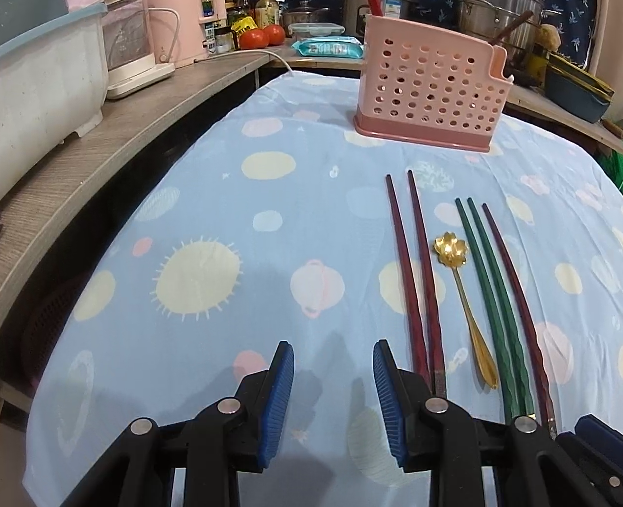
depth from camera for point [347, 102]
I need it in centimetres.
Roughly 40.8 cm
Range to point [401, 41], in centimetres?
Roughly 24.5 cm
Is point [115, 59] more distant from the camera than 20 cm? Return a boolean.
True
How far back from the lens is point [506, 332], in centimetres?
Roughly 16.5 cm
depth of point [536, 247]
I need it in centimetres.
Roughly 21.6 cm
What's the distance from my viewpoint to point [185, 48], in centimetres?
Roughly 51.2 cm
